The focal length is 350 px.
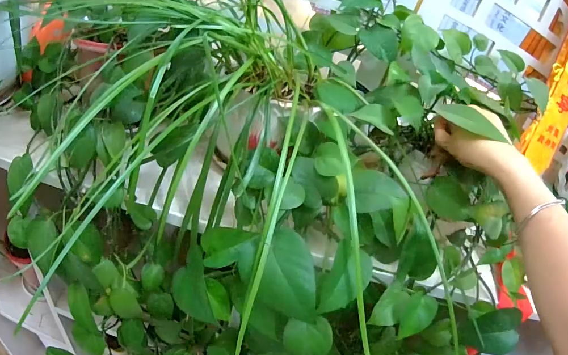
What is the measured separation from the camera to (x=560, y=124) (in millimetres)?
538

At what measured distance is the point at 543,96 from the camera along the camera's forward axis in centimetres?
49.6

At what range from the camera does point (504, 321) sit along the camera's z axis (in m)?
0.33

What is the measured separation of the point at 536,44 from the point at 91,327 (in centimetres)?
94.7

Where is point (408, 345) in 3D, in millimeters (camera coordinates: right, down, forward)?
(165, 223, 404)

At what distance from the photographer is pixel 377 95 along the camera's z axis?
0.45 m

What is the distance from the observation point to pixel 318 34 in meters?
0.56

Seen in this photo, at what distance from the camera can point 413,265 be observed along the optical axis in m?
0.35

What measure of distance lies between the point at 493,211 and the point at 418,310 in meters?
0.14

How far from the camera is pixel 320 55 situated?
0.52 meters

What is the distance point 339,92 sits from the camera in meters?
0.46

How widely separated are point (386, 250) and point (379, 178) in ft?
0.32

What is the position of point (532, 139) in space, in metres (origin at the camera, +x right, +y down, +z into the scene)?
(0.475, -0.092, 0.551)

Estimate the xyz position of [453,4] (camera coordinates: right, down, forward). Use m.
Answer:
(0.293, -0.331, 0.527)

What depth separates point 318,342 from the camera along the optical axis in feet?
1.14
